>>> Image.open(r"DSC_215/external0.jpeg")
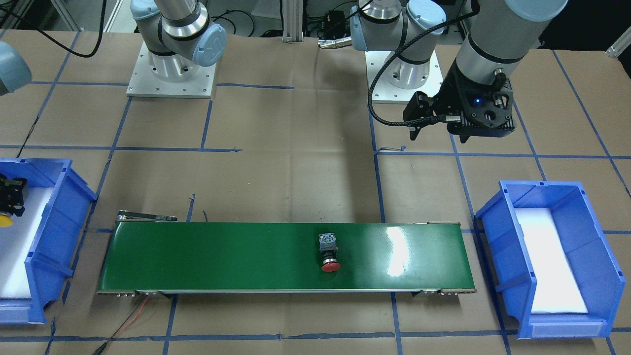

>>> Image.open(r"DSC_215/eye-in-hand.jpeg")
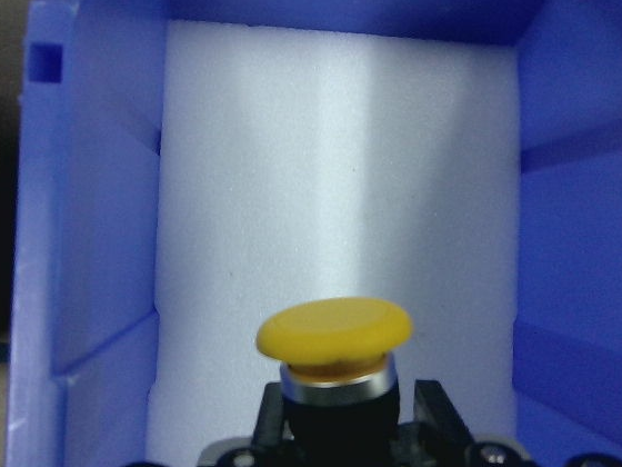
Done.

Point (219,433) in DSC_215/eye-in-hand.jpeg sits 24.3 cm from the camera.
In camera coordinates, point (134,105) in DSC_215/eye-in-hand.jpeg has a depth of 19.3 cm.
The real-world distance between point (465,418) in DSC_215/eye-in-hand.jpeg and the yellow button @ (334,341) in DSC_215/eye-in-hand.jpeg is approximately 14.9 cm.
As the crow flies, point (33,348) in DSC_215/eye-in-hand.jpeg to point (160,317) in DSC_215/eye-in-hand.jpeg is 11.2 cm.
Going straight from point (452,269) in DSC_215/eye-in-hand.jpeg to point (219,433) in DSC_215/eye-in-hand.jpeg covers 13.6 cm.
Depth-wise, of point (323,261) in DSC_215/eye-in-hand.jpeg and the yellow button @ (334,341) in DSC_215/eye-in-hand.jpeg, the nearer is the yellow button @ (334,341) in DSC_215/eye-in-hand.jpeg.
